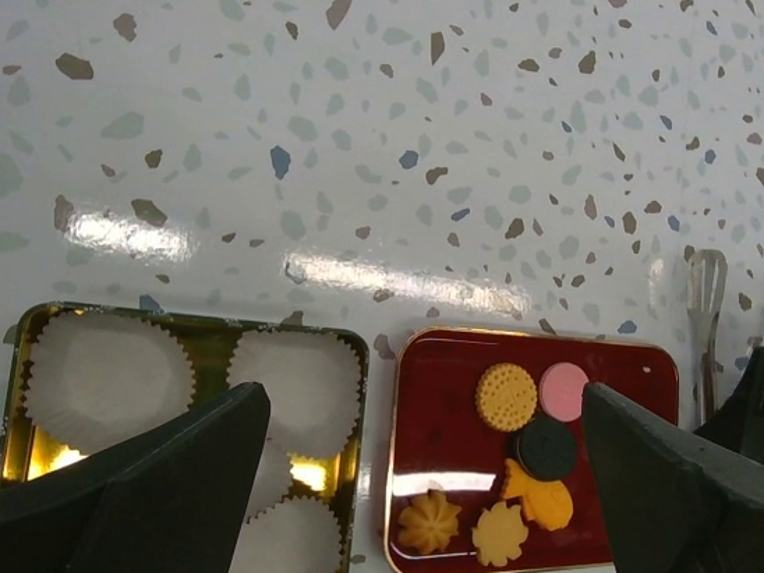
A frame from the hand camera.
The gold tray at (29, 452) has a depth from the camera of 272 mm.
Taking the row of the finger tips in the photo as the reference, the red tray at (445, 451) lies below it.
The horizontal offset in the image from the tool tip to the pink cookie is 93 mm right.
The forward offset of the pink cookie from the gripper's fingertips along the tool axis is 149 mm.
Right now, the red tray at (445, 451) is 243 mm from the gripper tips.
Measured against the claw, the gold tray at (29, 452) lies left.
